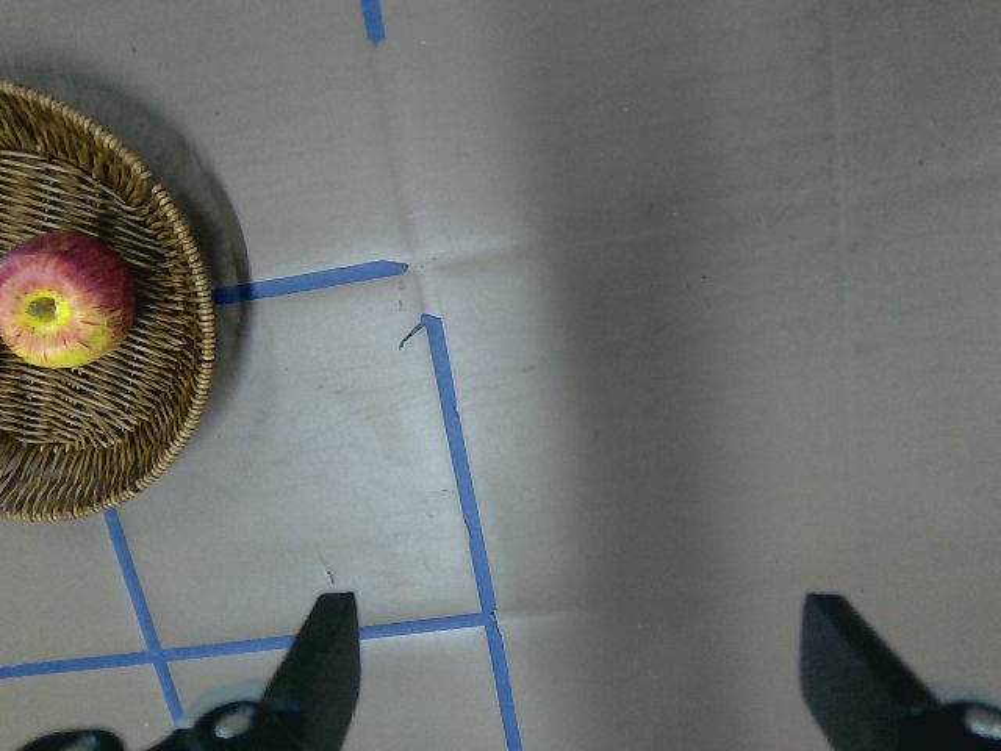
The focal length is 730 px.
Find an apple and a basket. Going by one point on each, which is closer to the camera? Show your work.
Apple: pixel (68, 288), depth: about 37.5 cm
Basket: pixel (91, 431), depth: about 45.0 cm
Comparison: 37.5 < 45.0
Answer: apple
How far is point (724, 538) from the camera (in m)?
0.457
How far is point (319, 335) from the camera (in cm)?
43.3
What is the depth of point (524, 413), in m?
0.440
